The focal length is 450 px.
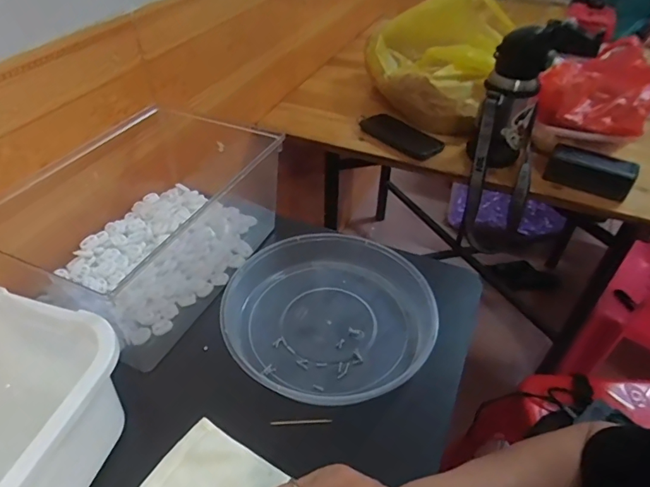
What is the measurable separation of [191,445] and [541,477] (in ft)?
0.994

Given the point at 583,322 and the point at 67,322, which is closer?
the point at 67,322

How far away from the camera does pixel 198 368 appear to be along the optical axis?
0.490 m

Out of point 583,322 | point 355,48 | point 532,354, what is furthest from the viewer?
point 532,354

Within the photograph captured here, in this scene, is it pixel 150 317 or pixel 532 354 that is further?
pixel 532 354

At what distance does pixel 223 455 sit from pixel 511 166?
682 millimetres

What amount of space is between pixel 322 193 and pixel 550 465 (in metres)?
0.992

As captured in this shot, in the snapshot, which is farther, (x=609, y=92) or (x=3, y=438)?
(x=609, y=92)

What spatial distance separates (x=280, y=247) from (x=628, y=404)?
67.7 cm

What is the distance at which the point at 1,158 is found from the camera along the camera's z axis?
1.548ft

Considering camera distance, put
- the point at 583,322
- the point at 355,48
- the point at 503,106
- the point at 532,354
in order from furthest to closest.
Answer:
the point at 532,354 → the point at 355,48 → the point at 583,322 → the point at 503,106

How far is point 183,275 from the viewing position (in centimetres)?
56.6

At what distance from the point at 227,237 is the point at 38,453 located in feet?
1.160

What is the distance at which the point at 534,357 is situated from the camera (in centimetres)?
143.5

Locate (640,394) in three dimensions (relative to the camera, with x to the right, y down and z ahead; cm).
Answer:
(55.5, 26.6, 79.5)

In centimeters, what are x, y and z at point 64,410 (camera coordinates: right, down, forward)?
(-18.9, 12.1, 32.8)

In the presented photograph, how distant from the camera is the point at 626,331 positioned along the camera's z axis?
1124mm

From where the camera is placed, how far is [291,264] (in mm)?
598

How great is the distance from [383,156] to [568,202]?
1.086ft

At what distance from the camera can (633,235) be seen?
1.009 meters

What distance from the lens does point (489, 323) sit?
1499mm

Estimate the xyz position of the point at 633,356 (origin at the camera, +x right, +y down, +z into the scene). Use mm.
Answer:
(804, 294, 1179)

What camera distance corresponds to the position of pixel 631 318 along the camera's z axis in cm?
109.6
